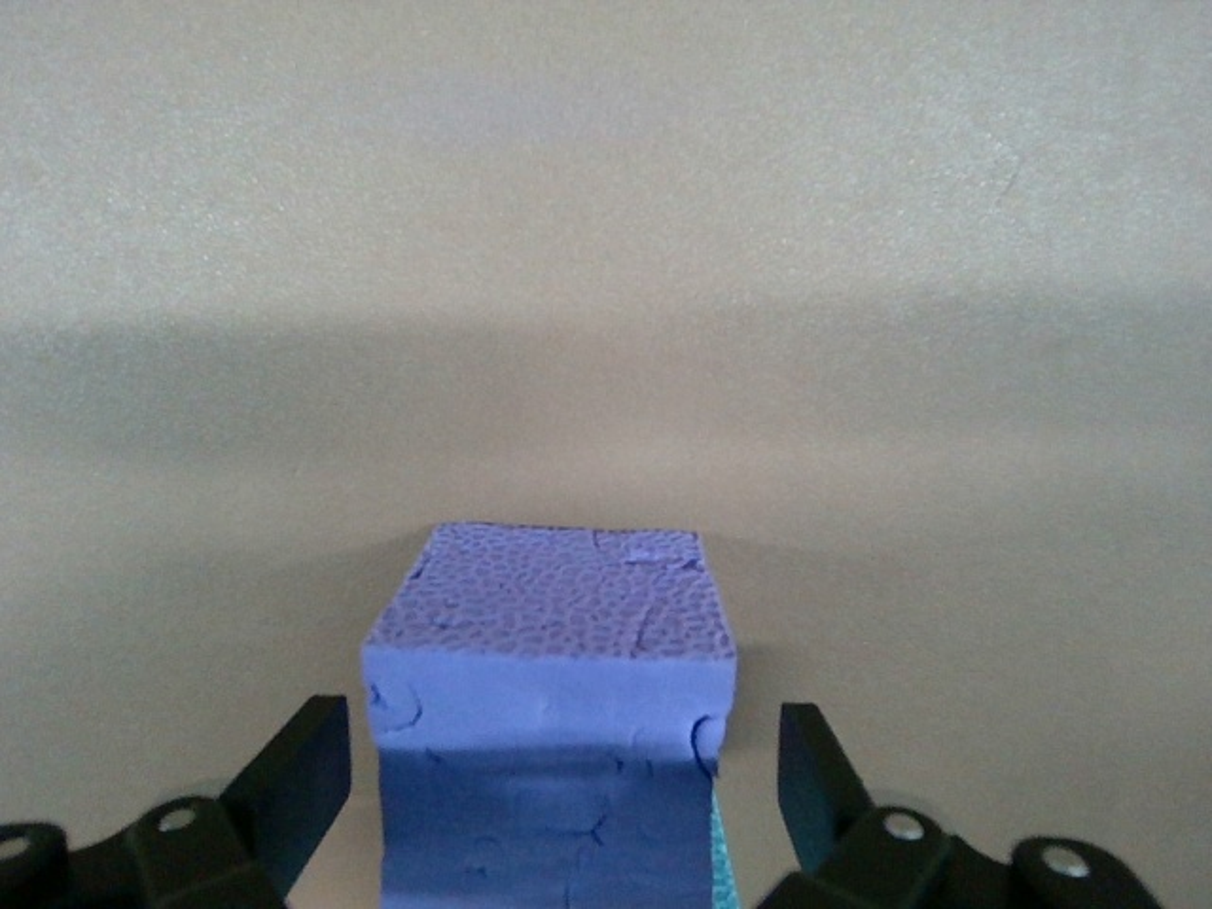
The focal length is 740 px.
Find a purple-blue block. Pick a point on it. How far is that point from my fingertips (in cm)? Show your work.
Where the fingertips would meet: pixel (565, 740), depth: about 16.4 cm
Purple-blue block: pixel (550, 667), depth: about 11.3 cm
Forward = object depth - fingertip depth = 11.3 - 16.4 = -5.1 cm
Right of the fingertips: about 0.1 cm
Down from the fingertips: about -3.1 cm
Distance = sqrt(forward^2 + right^2 + down^2) = sqrt((-5.1)^2 + 0.1^2 + (-3.1)^2) = 6.0 cm
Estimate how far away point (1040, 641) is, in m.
0.176
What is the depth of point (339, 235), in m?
0.154
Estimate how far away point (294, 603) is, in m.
0.174
